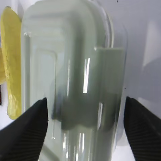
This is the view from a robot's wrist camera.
offset from gripper axis to the lunch box at (72, 67): 0.008 m to the left, then 0.034 m up
the banana at (10, 67) fingertip range: 0.176 m
the lunch box at (72, 67) observed depth: 0.106 m
